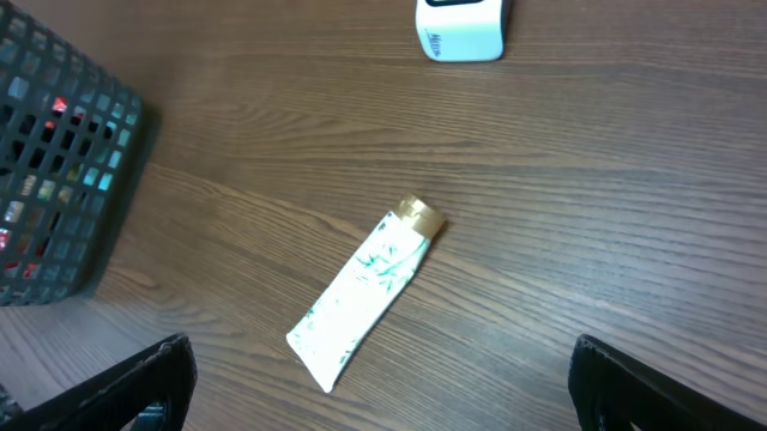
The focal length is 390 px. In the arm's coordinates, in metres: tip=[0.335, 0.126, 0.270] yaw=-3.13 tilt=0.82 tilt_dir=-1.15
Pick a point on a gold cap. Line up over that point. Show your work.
Gold cap: pixel (422, 217)
Going straight down, the gripper lands at: (506, 341)
Gap right in the image ≈ -0.063 m
Gap up in the image ≈ 0.112 m
Image right, in the arm's axes = (cos(yaw), sin(yaw)) = (cos(-3.13), sin(-3.13)) = (-1.000, -0.012)
Image up, in the arm's axes = (-sin(yaw), cos(yaw)) = (0.012, -1.000)
Move = gap right × image right + gap up × image up = -0.063 × (-1.000, -0.012) + 0.112 × (0.012, -1.000) = (0.064, -0.111) m
New position = tip + move = (0.335, 0.126) + (0.064, -0.111) = (0.399, 0.015) m
Length of the move = √(0.064² + (-0.111)²) = 0.128 m
Lined up already (within 0.02 m)? 0.128 ≥ 0.02, so no
